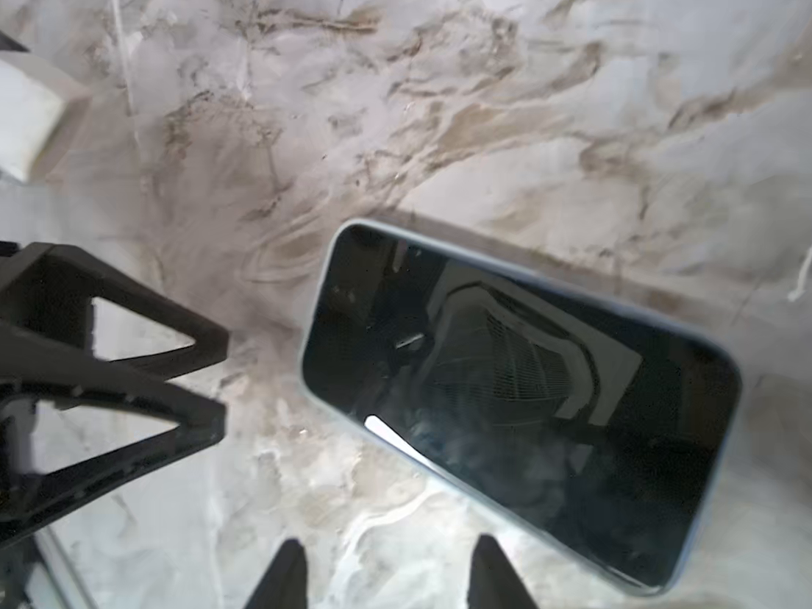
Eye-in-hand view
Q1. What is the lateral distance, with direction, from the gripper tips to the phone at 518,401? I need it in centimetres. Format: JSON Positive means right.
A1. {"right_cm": 4.4}

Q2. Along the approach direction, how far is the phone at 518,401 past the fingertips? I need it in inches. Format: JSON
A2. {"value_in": 2.7}

